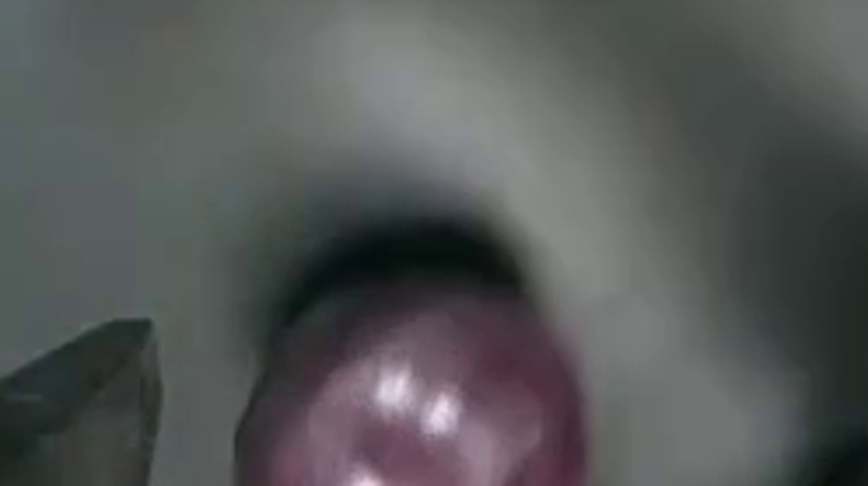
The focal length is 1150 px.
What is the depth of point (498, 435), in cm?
19.8
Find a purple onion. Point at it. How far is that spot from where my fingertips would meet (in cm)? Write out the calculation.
Where the fingertips would meet: pixel (577, 382), depth ≈ 10.9 cm
Purple onion: pixel (407, 445), depth ≈ 19.6 cm
Forward = object depth − fingertip depth = 19.6 − 10.9 = 8.7 cm
Right of the fingertips ≈ -2.0 cm
Down from the fingertips ≈ 2.6 cm
Straight-line distance = √(forward² + right² + down²) = √(8.7² + (-2.0)² + 2.6²) = 9.3 cm
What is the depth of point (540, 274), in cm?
23.6
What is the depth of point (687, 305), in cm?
24.3
